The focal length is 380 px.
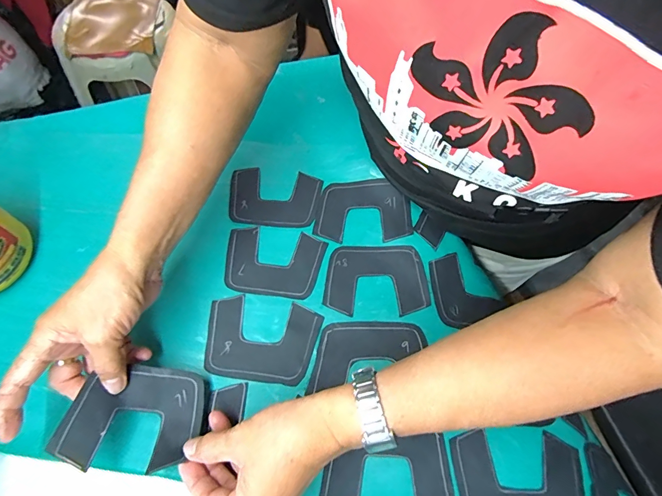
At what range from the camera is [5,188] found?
1.418 ft

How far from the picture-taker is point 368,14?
7.65 inches

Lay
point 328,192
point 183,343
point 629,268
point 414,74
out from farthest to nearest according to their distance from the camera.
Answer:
point 328,192
point 183,343
point 629,268
point 414,74

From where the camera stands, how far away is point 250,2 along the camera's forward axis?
254 mm

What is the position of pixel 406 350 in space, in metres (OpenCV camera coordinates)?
(0.071, 0.096, 0.360)

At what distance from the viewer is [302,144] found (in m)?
0.480

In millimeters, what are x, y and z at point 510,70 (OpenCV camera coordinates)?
(87, -87, 186)

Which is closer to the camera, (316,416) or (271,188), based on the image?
(316,416)

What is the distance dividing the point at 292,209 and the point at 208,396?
0.213 metres

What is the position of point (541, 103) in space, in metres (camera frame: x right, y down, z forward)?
(0.102, -0.070, 0.185)

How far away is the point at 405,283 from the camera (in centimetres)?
39.6

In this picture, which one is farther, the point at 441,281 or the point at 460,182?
the point at 441,281

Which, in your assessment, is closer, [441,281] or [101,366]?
[101,366]

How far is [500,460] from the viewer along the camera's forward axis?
31.5cm

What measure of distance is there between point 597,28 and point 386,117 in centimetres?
12.3

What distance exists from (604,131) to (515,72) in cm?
4.9

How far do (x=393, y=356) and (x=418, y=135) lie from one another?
20.9 cm

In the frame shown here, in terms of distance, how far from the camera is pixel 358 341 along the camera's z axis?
0.367 metres

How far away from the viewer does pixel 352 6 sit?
19.8 cm

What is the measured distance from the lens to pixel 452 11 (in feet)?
0.572

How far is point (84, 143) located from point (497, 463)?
558 millimetres

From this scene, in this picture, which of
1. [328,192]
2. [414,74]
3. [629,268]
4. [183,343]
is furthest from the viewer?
[328,192]

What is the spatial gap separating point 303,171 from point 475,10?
307 millimetres
